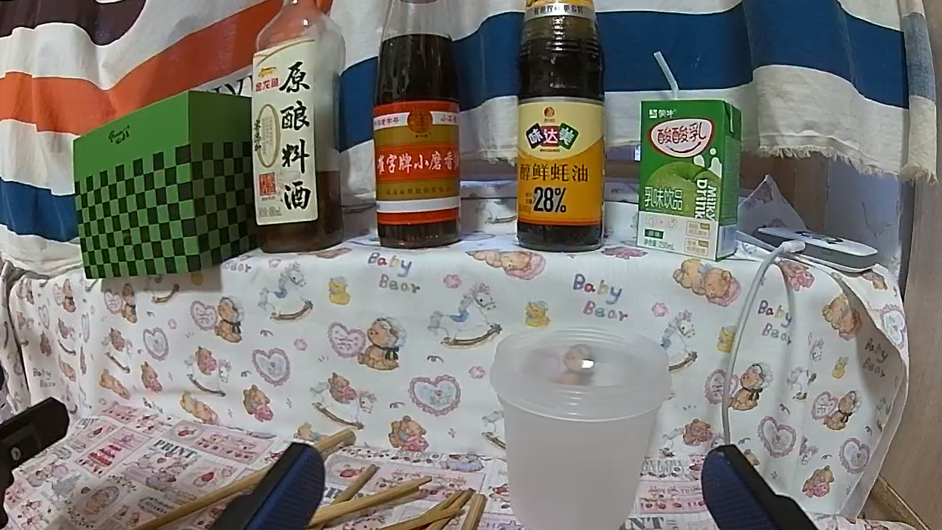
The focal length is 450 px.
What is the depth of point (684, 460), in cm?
30.3
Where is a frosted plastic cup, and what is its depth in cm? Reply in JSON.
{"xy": [580, 396], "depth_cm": 19.6}
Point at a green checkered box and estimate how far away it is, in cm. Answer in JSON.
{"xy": [162, 178], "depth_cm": 23.6}
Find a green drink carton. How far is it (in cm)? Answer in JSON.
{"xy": [690, 142], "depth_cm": 26.4}
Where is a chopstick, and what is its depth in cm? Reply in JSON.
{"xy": [475, 517], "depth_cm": 24.5}
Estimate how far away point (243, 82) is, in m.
0.350
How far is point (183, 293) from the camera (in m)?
0.287
